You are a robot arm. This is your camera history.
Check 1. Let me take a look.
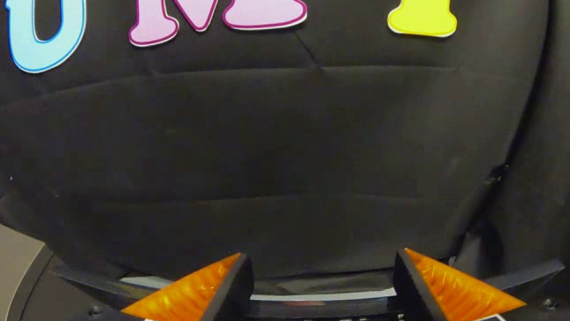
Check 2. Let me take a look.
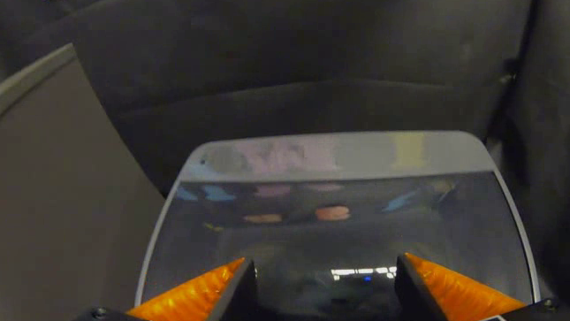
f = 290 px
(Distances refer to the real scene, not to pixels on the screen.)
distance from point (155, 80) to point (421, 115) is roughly 611 millimetres
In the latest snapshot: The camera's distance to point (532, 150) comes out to 489 millimetres.
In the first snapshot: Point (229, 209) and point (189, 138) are 209 millimetres apart.
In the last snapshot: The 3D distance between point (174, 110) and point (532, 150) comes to 862 millimetres.
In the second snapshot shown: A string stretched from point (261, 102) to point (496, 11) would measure 573 millimetres.
